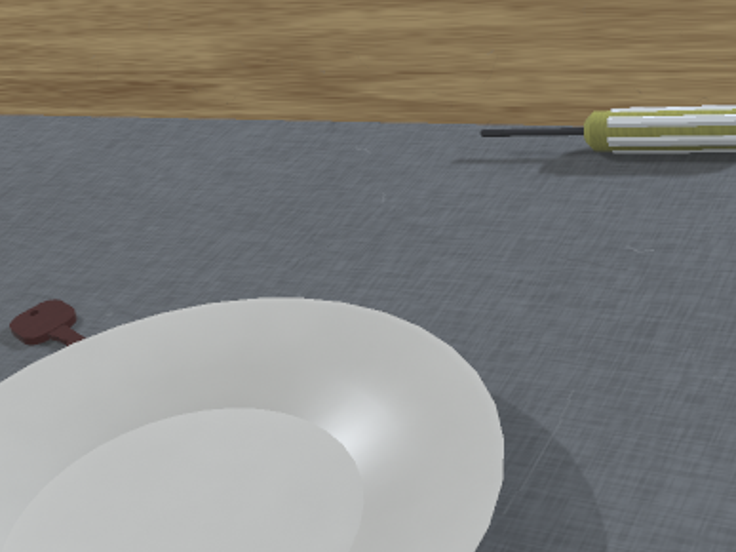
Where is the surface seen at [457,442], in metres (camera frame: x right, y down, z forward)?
(0.024, 0.044, 0.372)

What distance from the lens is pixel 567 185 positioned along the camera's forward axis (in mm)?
515

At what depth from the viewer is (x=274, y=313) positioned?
1.460ft

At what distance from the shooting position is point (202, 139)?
62.7 cm

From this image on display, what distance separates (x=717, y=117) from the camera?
50.3cm

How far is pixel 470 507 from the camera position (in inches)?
13.63

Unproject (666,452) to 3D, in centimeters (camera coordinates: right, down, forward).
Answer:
(7.9, 4.6, 37.7)

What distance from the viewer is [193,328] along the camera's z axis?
450 millimetres

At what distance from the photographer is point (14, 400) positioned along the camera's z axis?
1.422 ft

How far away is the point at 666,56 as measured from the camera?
777mm

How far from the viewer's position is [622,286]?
0.45m
